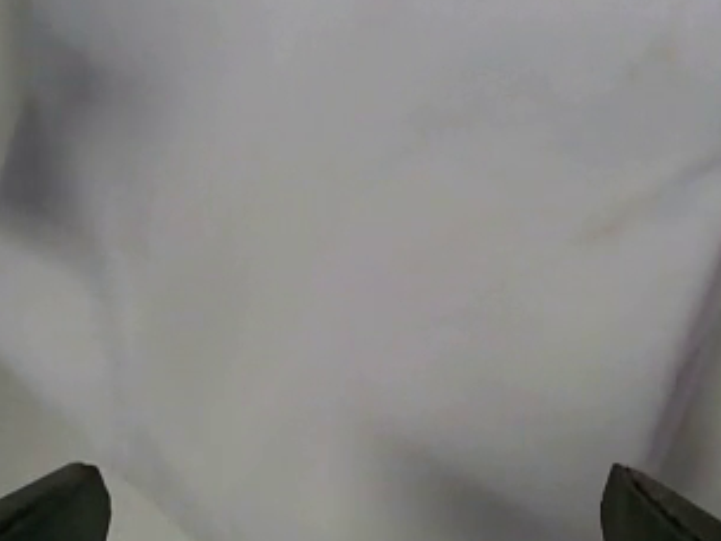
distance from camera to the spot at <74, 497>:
0.132 meters
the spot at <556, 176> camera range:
0.217 meters
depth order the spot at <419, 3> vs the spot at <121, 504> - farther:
The spot at <121, 504>
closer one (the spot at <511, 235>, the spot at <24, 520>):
The spot at <24, 520>
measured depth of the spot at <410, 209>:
0.245 meters
